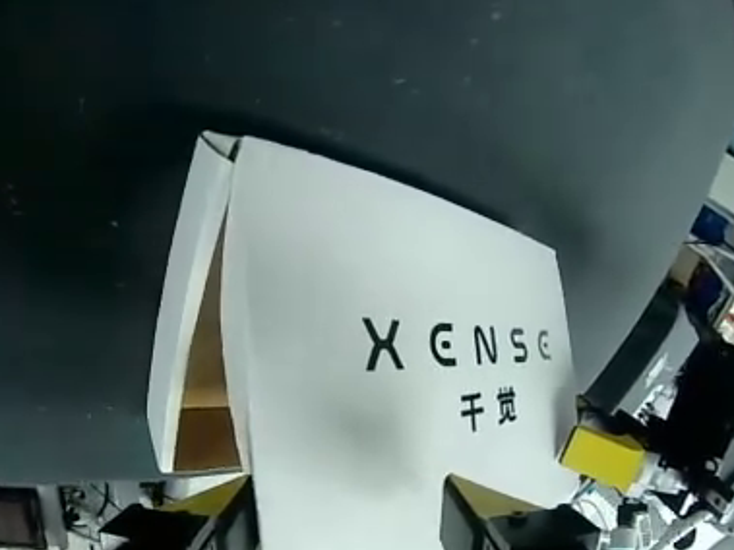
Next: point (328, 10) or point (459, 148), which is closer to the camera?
Point (328, 10)

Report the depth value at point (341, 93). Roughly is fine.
157 mm

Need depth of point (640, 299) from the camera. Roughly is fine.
516 mm

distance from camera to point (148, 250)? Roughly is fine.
146 mm

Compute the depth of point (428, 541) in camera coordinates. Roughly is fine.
134 mm

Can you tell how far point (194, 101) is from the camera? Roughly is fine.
129 mm

